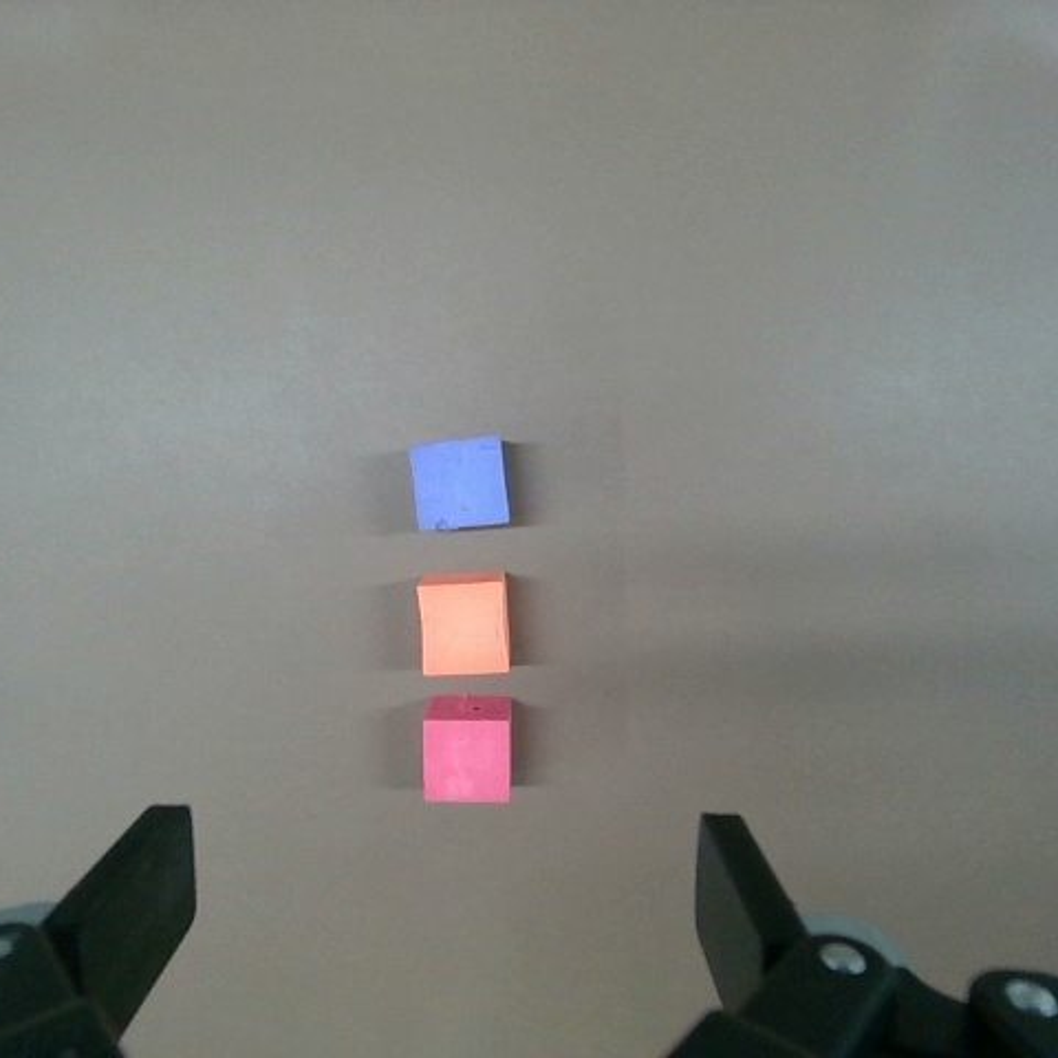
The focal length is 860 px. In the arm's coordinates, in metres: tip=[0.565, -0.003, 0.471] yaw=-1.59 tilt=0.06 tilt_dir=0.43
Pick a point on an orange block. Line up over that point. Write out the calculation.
Orange block: at (461, 605)
Spot straight below the gripper: (502, 605)
Gap right in the picture ≈ -0.028 m
Gap up in the picture ≈ 0.000 m
Picture right, in the arm's axes = (cos(yaw), sin(yaw)) = (cos(-1.59), sin(-1.59)) = (-0.019, -1.000)
Picture up, in the arm's axes = (-sin(yaw), cos(yaw)) = (1.000, -0.019)
Move = gap right × picture right + gap up × picture up = -0.028 × (-0.019, -1.000) + 0.000 × (1.000, -0.019) = (0.001, 0.028) m
New position = tip + move = (0.565, -0.003) + (0.001, 0.028) = (0.566, 0.025) m
Distance to move = √(0.001² + 0.028²) = 0.028 m
Lined up before the move (within 0.02 m)? 0.028 ≥ 0.02, so no
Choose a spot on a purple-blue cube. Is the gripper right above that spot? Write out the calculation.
Purple-blue cube: at (461, 490)
Spot straight below the gripper: (502, 605)
Gap right in the picture ≈ -0.026 m
Gap up in the picture ≈ 0.080 m
Picture right, in the arm's axes = (cos(yaw), sin(yaw)) = (cos(-1.59), sin(-1.59)) = (-0.019, -1.000)
Picture up, in the arm's axes = (-sin(yaw), cos(yaw)) = (1.000, -0.019)
Move = gap right × picture right + gap up × picture up = -0.026 × (-0.019, -1.000) + 0.080 × (1.000, -0.019) = (0.080, 0.024) m
New position = tip + move = (0.565, -0.003) + (0.080, 0.024) = (0.645, 0.021) m
Distance to move = √(0.080² + 0.024²) = 0.084 m
Lined up (within 0.02 m)? 0.084 ≥ 0.02, so no
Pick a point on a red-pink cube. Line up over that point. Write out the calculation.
Red-pink cube: at (466, 728)
Spot straight below the gripper: (502, 605)
Gap right in the picture ≈ -0.026 m
Gap up in the picture ≈ -0.086 m
Picture right, in the arm's axes = (cos(yaw), sin(yaw)) = (cos(-1.59), sin(-1.59)) = (-0.019, -1.000)
Picture up, in the arm's axes = (-sin(yaw), cos(yaw)) = (1.000, -0.019)
Move = gap right × picture right + gap up × picture up = -0.026 × (-0.019, -1.000) + (-0.086) × (1.000, -0.019) = (-0.086, 0.028) m
New position = tip + move = (0.565, -0.003) + (-0.086, 0.028) = (0.479, 0.025) m
Distance to move = √((-0.086)² + 0.028²) = 0.090 m
Lined up before the move (within 0.02 m)? 0.090 ≥ 0.02, so no
